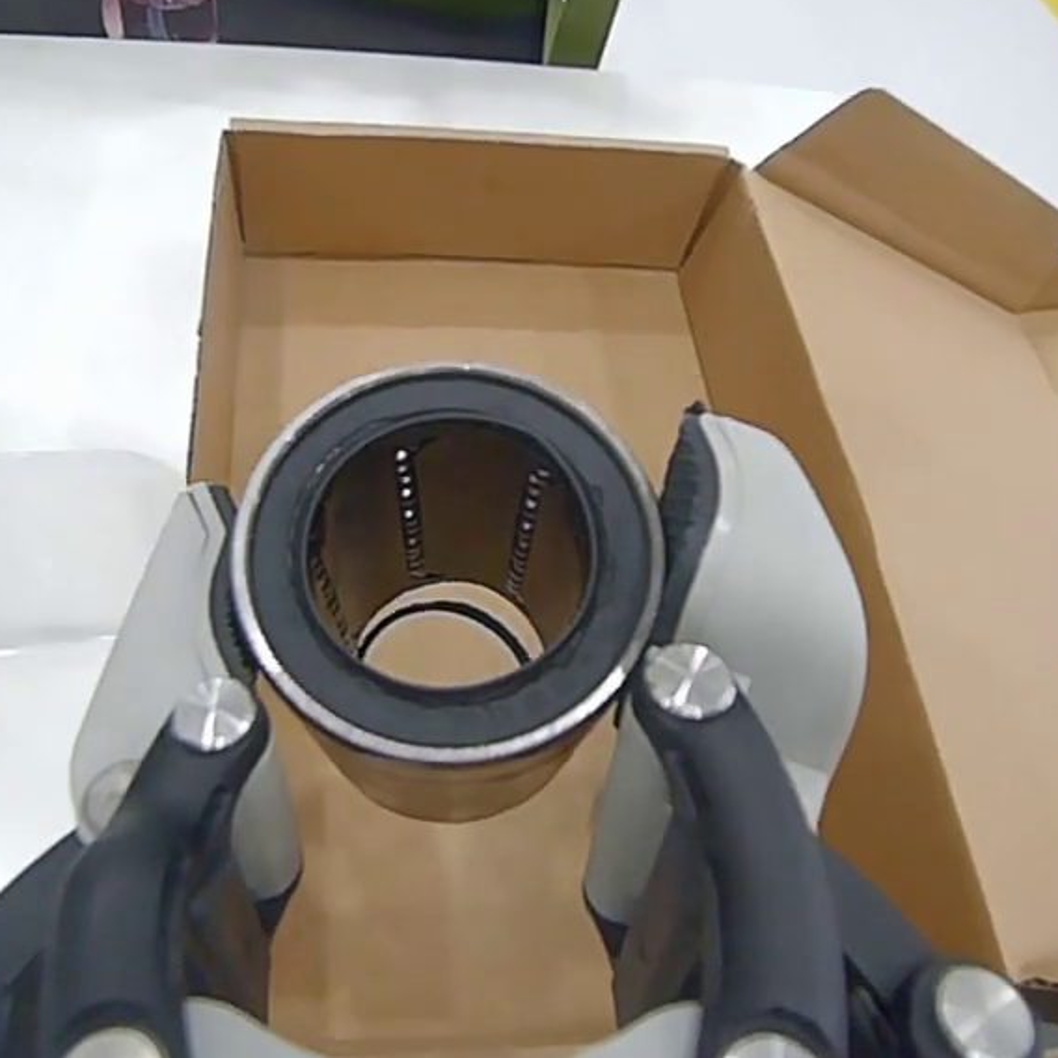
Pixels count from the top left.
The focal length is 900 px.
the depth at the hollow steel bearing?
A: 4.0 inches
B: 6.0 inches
A
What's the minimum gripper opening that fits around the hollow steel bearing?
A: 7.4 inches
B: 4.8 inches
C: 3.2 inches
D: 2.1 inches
D
